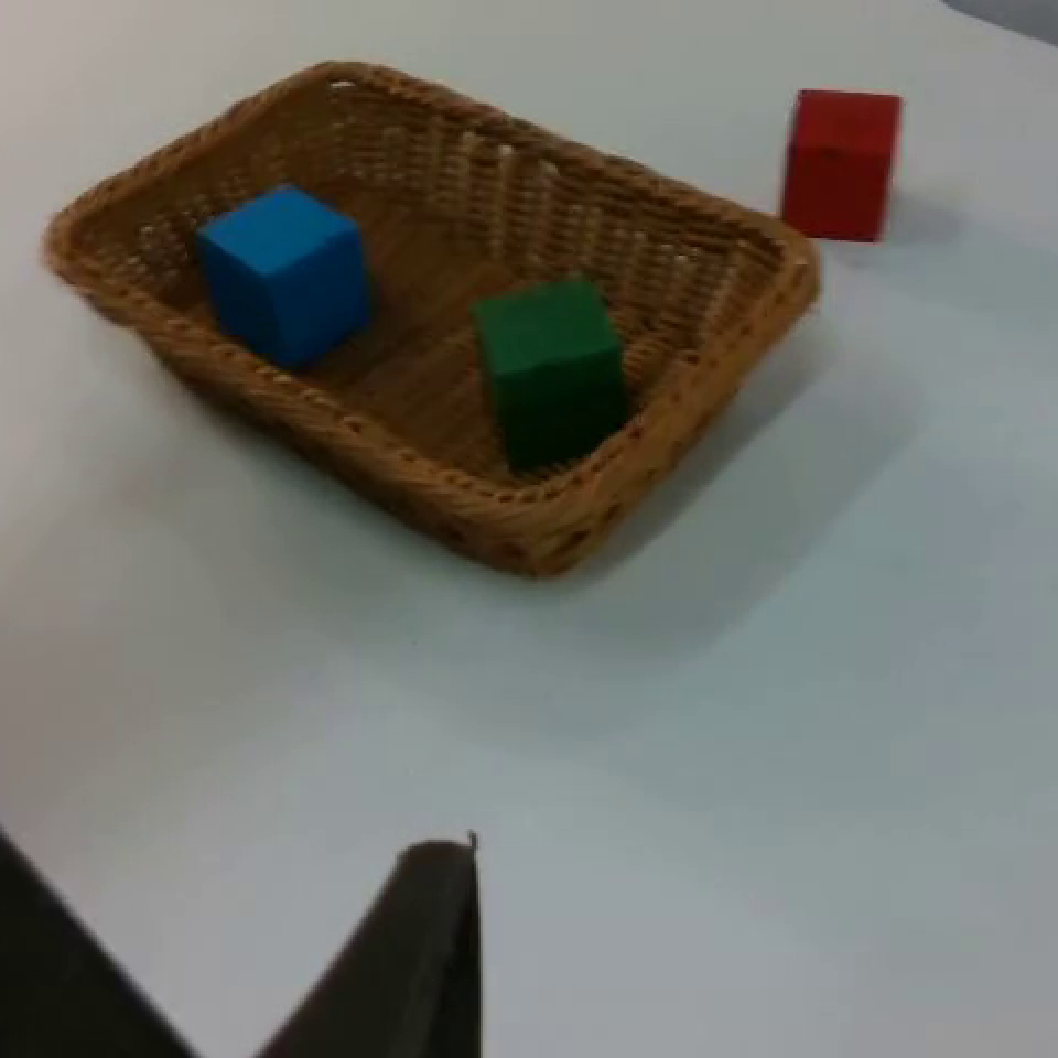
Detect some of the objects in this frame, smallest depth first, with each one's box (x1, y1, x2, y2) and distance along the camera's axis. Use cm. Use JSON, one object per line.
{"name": "green cube", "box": [474, 280, 630, 472], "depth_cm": 50.3}
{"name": "blue cube", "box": [198, 187, 370, 368], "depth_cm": 55.2}
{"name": "red cube", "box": [782, 90, 902, 242], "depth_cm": 60.7}
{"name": "brown wicker basket", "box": [46, 64, 818, 575], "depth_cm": 63.5}

